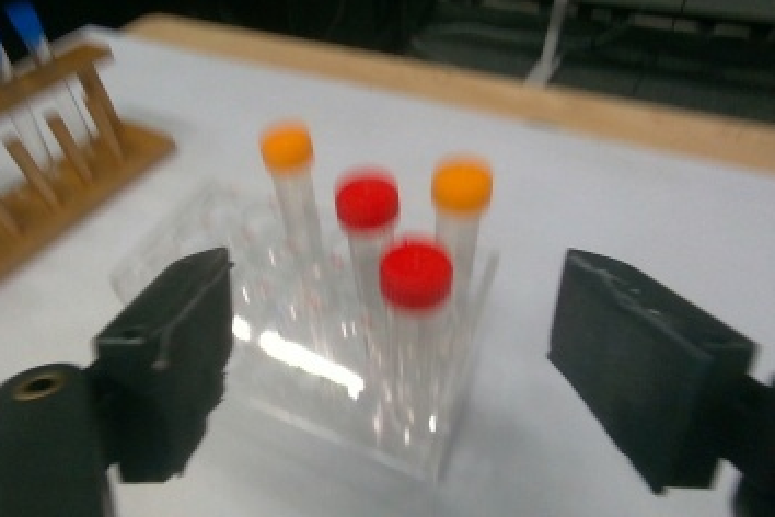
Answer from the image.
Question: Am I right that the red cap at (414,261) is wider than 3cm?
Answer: nope

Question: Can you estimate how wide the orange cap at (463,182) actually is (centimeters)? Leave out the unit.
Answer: 2.0

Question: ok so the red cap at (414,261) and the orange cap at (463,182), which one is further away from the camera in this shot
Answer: orange cap

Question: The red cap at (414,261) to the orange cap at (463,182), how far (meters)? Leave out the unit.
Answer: 0.044

